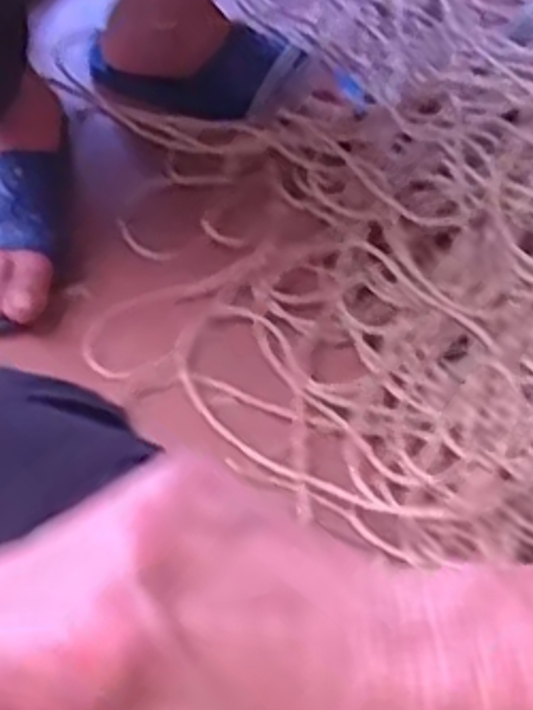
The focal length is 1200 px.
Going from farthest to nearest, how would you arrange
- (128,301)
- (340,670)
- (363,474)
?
(128,301), (363,474), (340,670)

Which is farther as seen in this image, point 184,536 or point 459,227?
point 459,227

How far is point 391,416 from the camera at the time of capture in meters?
0.898

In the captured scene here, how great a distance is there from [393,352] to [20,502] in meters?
0.535

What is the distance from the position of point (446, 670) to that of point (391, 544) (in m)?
0.590

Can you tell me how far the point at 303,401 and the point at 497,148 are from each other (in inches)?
10.52

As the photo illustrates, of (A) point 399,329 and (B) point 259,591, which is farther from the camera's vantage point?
(A) point 399,329

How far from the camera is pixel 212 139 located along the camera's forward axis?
1033 mm

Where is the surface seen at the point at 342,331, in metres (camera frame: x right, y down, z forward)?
(0.060, -0.019, 0.949)

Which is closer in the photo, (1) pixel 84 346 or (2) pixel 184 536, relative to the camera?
(2) pixel 184 536

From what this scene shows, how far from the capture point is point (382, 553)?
2.827 ft

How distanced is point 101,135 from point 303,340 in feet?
0.954

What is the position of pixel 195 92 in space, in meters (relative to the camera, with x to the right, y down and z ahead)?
(-0.065, -0.238, 1.071)

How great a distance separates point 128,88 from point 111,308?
0.805ft

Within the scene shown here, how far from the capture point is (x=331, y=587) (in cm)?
27.6

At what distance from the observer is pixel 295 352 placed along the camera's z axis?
95.0 cm

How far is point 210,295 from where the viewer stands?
98.3 cm

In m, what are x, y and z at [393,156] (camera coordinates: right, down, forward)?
(0.110, -0.171, 1.026)

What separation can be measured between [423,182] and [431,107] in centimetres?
6.4

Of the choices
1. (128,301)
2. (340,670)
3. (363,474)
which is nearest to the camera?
(340,670)

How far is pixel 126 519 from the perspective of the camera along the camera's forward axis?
26.4 centimetres

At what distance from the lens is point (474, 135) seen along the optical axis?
3.241 ft

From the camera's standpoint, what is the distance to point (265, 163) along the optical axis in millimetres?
1032
